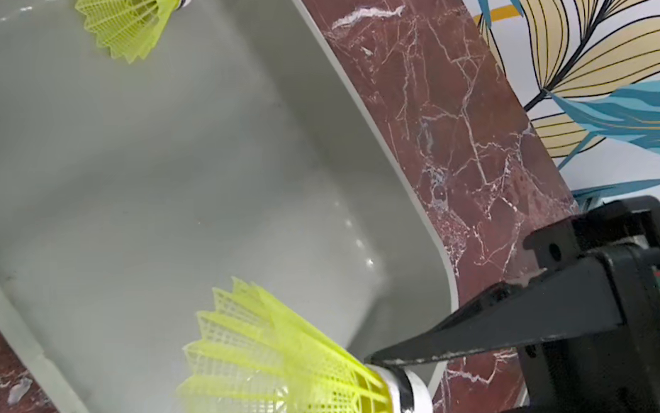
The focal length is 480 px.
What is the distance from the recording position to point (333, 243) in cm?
38.4

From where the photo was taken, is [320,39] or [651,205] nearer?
[651,205]

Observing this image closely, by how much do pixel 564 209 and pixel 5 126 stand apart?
635 mm

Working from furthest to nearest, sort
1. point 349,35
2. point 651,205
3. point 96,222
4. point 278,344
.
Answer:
1. point 349,35
2. point 96,222
3. point 651,205
4. point 278,344

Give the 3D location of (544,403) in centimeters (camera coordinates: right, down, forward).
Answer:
(8.4, 7.4, 20.5)

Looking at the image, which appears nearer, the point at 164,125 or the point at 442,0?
the point at 164,125

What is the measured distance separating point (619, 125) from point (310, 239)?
1.663 ft

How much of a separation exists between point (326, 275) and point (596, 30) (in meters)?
0.49

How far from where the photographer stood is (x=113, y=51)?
0.30 m

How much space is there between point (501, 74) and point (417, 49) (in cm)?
16.4

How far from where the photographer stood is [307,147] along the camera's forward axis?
0.39 m

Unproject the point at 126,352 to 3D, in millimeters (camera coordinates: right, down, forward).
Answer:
(-118, 78, 265)

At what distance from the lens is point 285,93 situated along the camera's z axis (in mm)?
376

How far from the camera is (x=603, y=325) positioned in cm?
16.0

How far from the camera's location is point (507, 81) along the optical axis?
25.49 inches

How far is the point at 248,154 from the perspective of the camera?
0.35m

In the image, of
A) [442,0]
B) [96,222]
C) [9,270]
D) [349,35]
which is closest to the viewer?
[9,270]

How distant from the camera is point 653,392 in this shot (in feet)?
0.51

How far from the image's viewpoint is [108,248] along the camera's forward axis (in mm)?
272

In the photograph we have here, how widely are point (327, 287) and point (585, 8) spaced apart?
489 mm

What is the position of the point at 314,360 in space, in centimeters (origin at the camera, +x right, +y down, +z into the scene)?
(-0.6, 4.2, 14.1)

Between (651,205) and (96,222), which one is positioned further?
(96,222)

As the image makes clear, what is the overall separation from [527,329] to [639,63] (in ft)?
1.92
